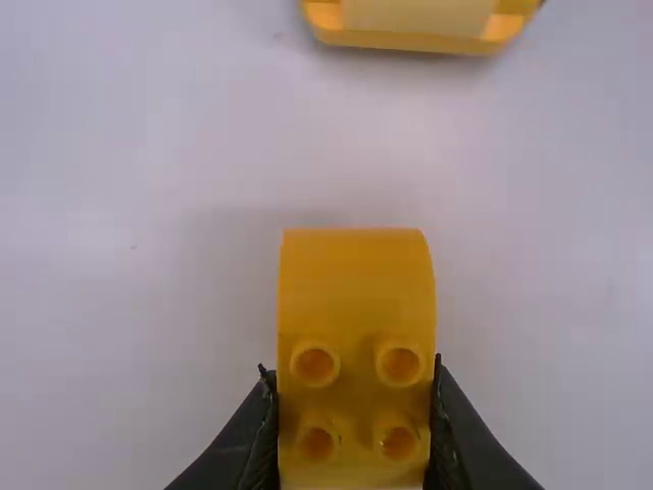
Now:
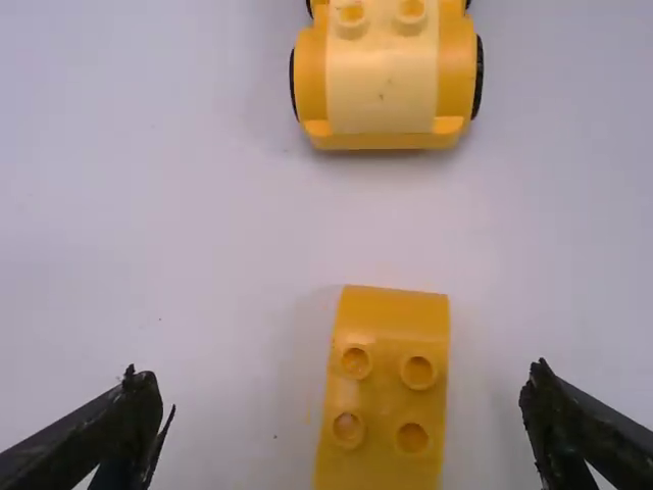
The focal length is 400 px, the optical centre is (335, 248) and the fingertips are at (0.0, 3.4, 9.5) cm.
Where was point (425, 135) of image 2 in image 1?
[470, 40]
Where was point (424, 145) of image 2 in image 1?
[463, 50]
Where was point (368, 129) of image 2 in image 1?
[394, 25]
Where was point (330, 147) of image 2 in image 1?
[336, 43]
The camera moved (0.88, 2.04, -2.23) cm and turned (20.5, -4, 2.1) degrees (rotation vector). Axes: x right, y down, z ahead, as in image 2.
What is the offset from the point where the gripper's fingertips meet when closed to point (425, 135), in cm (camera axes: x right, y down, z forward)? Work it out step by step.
In image 1: (470, 40)
Lens distortion: small
Corrected for the turn = (470, 40) rotated by (-20.5, 4, -2.1) degrees = (481, 192)
Shift in y = 192 - 135 = 57 px
Pixels from centre = 192 - 248 = -56 px
Depth = (focal length × move down - pixels from centre × move ahead) / shift = (400 × 2.04 - (-56) × (-2.23)) / 57 = (816 - 124.88) / 57 = 691.12 / 57 = 12.1 cm
Right of the camera = (x - centre x) × depth / focal length = (425 - 335) × 12.1 / 400 = 2.7 cm
Down from the camera = (y - centre y) × depth / focal length = (135 - 248) × 12.1 / 400 = -3.4 cm
Offset = (right, down, depth) - fingertips = (2.7, -3.4, 12.1) - (0.0, 3.4, 9.5) = (2.7, -6.8, 2.6) cm
Between the fingers? no
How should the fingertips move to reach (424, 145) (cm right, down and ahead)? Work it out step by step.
In image 1: (463, 50)
Lens distortion: small
Corrected for the turn = (463, 50) rotated by (-20.5, 4, -2.1) degrees = (475, 200)
Shift in y = 200 - 145 = 55 px
Pixels from centre = 200 - 248 = -48 px
Depth = (focal length × move down - pixels from centre × move ahead) / shift = (400 × 2.04 - (-48) × (-2.23)) / 55 = (816 - 107.04) / 55 = 708.96 / 55 = 12.9 cm
Right of the camera = (x - centre x) × depth / focal length = (424 - 335) × 12.9 / 400 = 2.9 cm
Down from the camera = (y - centre y) × depth / focal length = (145 - 248) × 12.9 / 400 = -3.3 cm
Offset = (right, down, depth) - fingertips = (2.9, -3.3, 12.9) - (0.0, 3.4, 9.5) = (2.9, -6.7, 3.4) cm
Between the fingers? no
